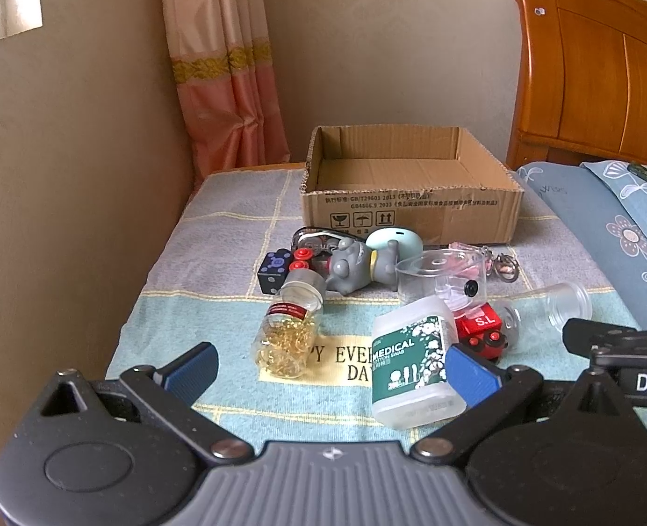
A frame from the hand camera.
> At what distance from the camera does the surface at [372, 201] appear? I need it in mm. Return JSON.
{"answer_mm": 348}
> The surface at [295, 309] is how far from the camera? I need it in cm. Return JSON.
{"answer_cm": 27.1}
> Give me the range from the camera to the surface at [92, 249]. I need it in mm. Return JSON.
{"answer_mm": 516}
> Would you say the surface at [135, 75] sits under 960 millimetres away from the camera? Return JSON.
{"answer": true}
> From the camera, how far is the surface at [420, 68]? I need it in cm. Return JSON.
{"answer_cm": 88.0}
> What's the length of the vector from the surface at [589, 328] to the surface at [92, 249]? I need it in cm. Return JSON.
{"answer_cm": 66.1}
